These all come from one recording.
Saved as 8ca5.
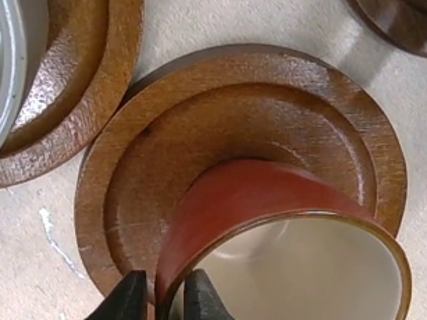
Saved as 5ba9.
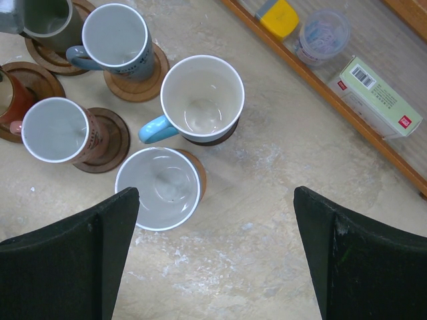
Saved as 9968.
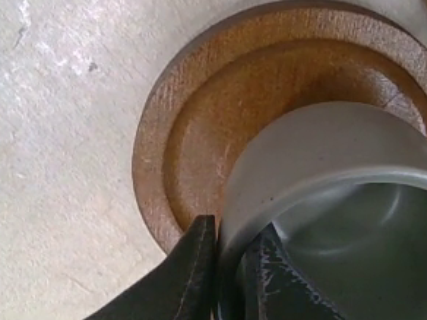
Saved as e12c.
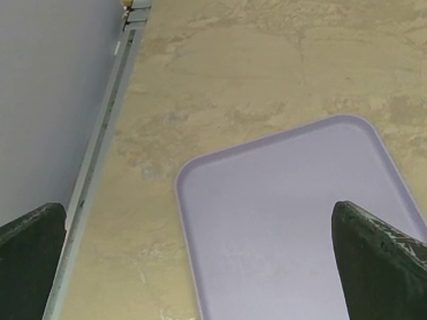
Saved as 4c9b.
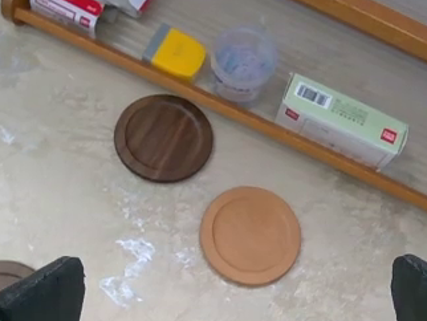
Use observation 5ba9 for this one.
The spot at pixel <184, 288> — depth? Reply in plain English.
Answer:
I'd say 35.6 cm.
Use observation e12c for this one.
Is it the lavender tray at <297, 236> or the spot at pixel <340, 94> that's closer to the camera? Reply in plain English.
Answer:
The nearer one is the lavender tray at <297, 236>.
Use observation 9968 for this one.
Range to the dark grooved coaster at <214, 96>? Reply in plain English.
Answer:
It's about 17.2 cm away.
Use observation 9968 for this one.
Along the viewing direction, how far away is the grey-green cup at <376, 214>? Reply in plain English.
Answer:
It's about 16.9 cm away.
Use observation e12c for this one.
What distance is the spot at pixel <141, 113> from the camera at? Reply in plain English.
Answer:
I'd say 55.9 cm.
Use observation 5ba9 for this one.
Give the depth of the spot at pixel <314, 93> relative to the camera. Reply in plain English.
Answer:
Estimated at 37.5 cm.
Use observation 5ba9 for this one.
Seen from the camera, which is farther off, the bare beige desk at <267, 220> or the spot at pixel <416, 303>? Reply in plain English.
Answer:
The bare beige desk at <267, 220> lies farther out.
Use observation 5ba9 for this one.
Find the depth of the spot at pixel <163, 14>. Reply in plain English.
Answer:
Around 37.1 cm.
